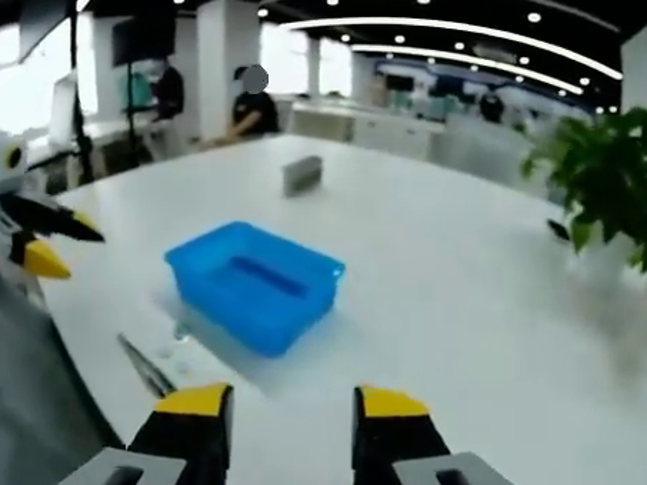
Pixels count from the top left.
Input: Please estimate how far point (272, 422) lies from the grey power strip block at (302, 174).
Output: Best guess: 51.7 cm.
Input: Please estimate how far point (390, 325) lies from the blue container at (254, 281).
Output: Best guess: 16.7 cm.
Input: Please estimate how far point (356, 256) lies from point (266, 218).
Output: Best guess: 17.9 cm.
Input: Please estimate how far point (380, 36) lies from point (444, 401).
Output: Best guess: 583.2 cm.
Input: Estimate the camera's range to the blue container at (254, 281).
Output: It's about 35.9 cm away.
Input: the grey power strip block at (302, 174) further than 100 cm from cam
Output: no
